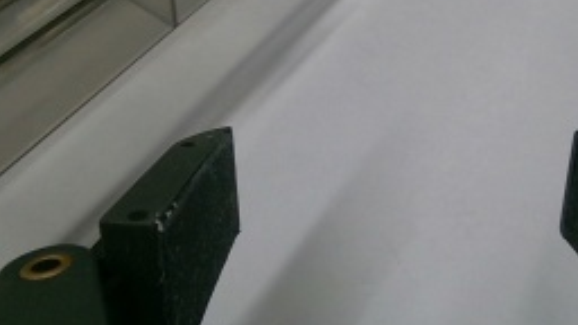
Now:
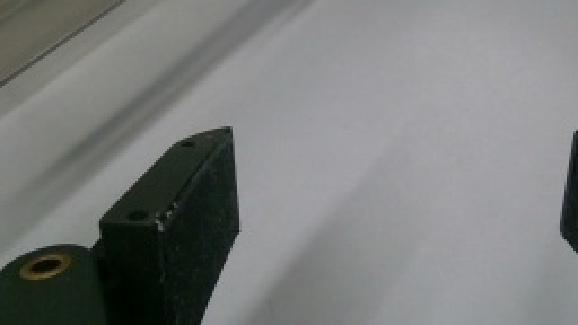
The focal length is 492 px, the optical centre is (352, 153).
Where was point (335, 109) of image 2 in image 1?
[336, 179]
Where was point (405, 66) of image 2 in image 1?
[406, 126]
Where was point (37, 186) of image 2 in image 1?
hidden
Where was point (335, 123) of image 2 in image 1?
[337, 194]
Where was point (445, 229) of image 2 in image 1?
[461, 306]
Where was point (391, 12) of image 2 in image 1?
[387, 66]
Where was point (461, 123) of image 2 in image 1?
[468, 185]
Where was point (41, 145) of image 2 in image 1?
[22, 242]
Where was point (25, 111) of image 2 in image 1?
[3, 203]
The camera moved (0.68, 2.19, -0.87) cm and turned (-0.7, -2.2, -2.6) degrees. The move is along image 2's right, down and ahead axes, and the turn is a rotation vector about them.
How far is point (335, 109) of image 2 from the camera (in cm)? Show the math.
Match in image 1: (336, 179)
Lens distortion: small
Without the rotation = (336, 179) rotated by (0.7, 2.2, 2.6) degrees = (354, 173)
Shift in y = 173 - 109 = 64 px
Pixels from centre = 173 - 153 = 20 px
Depth = (focal length · move down - pixels from centre · move ahead) / shift = (492 · 2.19 - 20 · (-0.87)) / 64 = (1077.48 - (-17.4)) / 64 = 1094.88 / 64 = 17.1 cm
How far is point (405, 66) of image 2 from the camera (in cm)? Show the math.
Match in image 1: (406, 126)
Lens distortion: small
Without the rotation = (406, 126) rotated by (0.7, 2.2, 2.6) degrees = (427, 123)
Shift in y = 123 - 66 = 57 px
Pixels from centre = 123 - 153 = -30 px
Depth = (focal length · move down - pixels from centre · move ahead) / shift = (492 · 2.19 - (-30) · (-0.87)) / 57 = (1077.48 - 26.1) / 57 = 1051.38 / 57 = 18.4 cm
